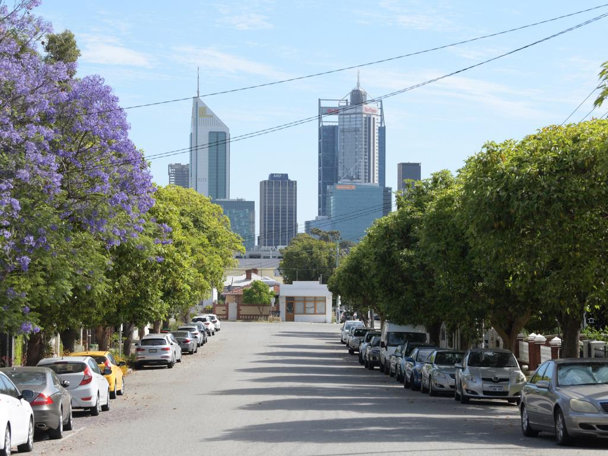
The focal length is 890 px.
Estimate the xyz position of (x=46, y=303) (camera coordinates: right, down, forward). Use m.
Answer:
(-6.09, 1.79, 21.02)

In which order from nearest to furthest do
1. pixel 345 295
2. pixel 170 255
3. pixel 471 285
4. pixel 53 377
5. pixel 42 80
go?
pixel 53 377 < pixel 42 80 < pixel 471 285 < pixel 170 255 < pixel 345 295

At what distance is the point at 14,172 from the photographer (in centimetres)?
1891

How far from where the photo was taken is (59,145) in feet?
74.8

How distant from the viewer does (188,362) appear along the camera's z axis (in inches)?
1770

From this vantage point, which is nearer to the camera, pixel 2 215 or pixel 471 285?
pixel 2 215

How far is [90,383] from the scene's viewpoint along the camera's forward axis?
20.5 meters

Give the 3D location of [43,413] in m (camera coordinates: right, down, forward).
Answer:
(-4.72, 3.36, 16.11)

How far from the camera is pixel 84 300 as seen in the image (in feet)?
89.1

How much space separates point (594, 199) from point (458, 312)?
1223 centimetres

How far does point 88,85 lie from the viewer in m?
22.7

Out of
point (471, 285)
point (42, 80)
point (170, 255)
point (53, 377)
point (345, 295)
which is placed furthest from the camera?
point (345, 295)

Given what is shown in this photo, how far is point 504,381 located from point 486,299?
373 cm

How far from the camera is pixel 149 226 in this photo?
2748 centimetres

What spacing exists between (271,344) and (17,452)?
46224mm

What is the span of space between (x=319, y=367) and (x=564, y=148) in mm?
24016

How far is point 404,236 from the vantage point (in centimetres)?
3725

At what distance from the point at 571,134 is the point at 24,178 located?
11455mm

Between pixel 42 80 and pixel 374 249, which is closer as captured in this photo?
pixel 42 80

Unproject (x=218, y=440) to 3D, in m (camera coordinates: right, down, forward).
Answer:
(-1.48, 3.67, 15.33)

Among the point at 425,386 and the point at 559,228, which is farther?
the point at 425,386

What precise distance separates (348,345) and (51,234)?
37.8m

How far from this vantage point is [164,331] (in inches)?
2317
